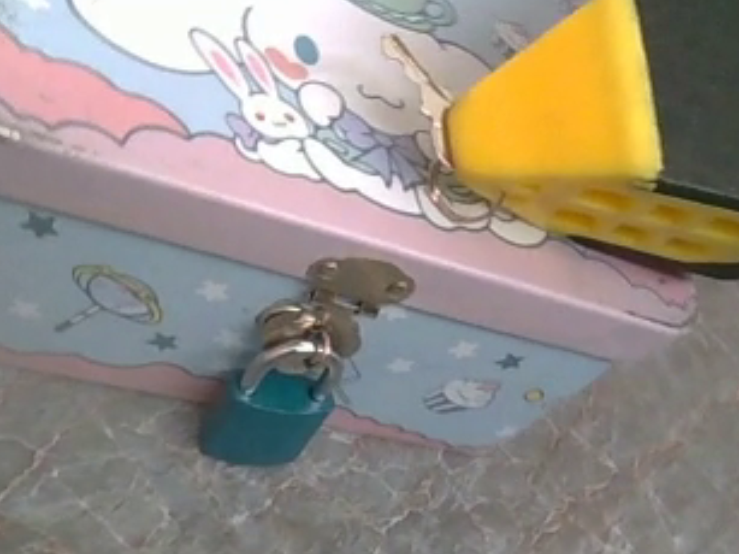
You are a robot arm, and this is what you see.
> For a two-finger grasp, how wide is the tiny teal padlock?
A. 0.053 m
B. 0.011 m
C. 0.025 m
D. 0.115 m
C
